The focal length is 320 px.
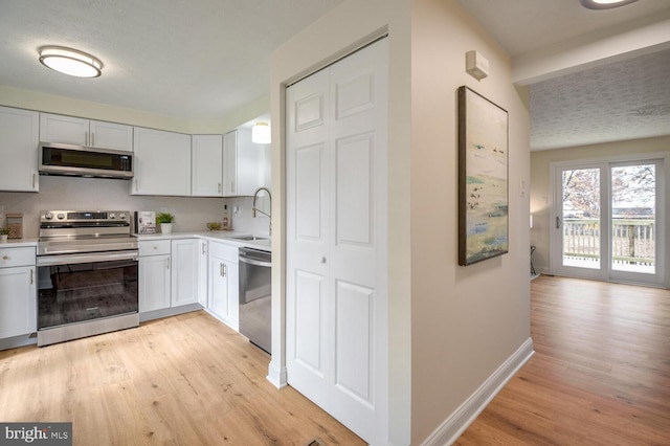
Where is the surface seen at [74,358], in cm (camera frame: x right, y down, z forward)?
(-215, 112, 263)

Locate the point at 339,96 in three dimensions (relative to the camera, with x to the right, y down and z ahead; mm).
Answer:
(27, -718, 1811)

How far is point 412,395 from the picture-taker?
1.44 meters

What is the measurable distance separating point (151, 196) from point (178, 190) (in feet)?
1.38

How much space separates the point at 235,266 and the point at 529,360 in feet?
8.76

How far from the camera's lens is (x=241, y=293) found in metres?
2.93

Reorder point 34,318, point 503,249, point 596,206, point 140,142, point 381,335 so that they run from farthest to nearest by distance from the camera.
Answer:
1. point 596,206
2. point 140,142
3. point 34,318
4. point 503,249
5. point 381,335

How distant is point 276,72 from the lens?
2.26 metres

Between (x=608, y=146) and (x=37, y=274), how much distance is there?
25.5 ft

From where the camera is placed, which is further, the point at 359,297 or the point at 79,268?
the point at 79,268

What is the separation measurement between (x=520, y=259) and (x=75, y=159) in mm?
4203

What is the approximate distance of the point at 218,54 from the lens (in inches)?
93.4

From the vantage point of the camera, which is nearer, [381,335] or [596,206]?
[381,335]

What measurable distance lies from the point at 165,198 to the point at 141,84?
63.2 inches

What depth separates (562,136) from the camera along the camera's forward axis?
16.0 ft

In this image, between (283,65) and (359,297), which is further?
(283,65)

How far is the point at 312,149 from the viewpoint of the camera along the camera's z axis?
200cm

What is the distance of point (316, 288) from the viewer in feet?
6.52

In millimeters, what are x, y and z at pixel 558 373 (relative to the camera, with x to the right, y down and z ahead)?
(1677, 1127, 2387)

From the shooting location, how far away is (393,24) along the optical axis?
4.84 ft

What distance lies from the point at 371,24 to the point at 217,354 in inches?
105

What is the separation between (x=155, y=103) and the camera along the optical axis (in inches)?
133

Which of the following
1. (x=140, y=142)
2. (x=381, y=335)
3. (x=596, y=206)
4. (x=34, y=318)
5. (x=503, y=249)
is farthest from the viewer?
(x=596, y=206)
